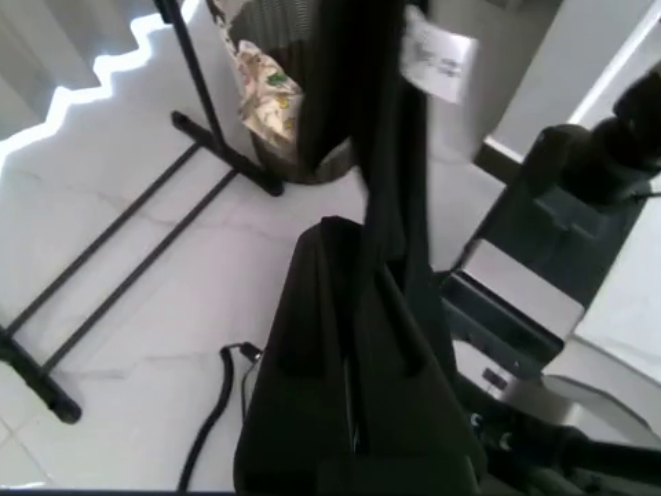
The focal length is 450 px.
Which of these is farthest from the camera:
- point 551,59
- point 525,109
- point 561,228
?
point 525,109

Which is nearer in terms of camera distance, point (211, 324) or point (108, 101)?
point (211, 324)

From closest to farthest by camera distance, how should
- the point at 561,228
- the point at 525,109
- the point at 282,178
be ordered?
the point at 561,228 < the point at 525,109 < the point at 282,178

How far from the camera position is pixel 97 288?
105.6 centimetres

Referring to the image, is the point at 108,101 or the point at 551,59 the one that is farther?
the point at 108,101

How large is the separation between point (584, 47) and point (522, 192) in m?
0.438

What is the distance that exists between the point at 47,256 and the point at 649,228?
148.2 centimetres

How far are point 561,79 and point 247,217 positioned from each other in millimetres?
748

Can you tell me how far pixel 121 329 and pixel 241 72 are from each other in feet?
2.221

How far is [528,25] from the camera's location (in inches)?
55.76

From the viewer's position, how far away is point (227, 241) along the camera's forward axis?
1.117m

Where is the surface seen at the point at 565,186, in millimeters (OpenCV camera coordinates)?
(287, -75, 573)

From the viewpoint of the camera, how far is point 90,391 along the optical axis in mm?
958

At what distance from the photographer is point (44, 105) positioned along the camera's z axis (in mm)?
1196

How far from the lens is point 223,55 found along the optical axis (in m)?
1.350

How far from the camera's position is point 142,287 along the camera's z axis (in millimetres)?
1062

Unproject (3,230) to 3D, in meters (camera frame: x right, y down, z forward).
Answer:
(-0.858, -0.045, 1.098)

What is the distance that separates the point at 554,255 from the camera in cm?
54.7

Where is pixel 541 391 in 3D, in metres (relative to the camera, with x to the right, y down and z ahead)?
(0.220, 0.151, 0.484)

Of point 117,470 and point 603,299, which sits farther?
point 603,299

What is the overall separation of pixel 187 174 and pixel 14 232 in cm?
47.6

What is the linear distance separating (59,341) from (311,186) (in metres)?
0.723

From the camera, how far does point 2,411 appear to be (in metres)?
0.934
